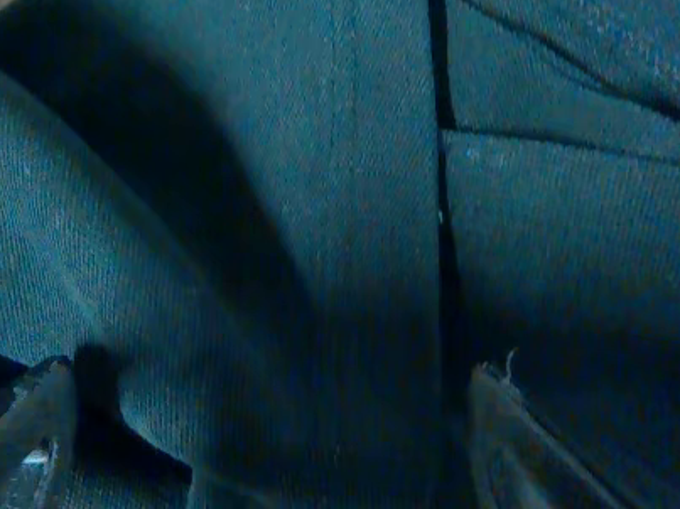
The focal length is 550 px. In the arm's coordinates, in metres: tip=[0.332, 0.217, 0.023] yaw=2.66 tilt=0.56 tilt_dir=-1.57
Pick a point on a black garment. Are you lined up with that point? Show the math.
Black garment: at (515, 81)
Where the gripper would land: (290, 383)
Error right in the picture ≈ 0.044 m
Error up in the picture ≈ 0.063 m
Picture right, in the arm's axes = (cos(yaw), sin(yaw)) = (cos(2.66), sin(2.66)) = (-0.886, 0.463)
Picture up, in the arm's axes = (-sin(yaw), cos(yaw)) = (-0.463, -0.886)
Move = error right × picture right + error up × picture up = 0.044 × (-0.886, 0.463) + 0.063 × (-0.463, -0.886) = (-0.068, -0.035) m
Target = tip + move = (0.332, 0.217) + (-0.068, -0.035) = (0.264, 0.182) m
Distance to move = √((-0.068)² + (-0.035)²) = 0.076 m
Lined up (within 0.02 m)? 0.076 ≥ 0.02, so no
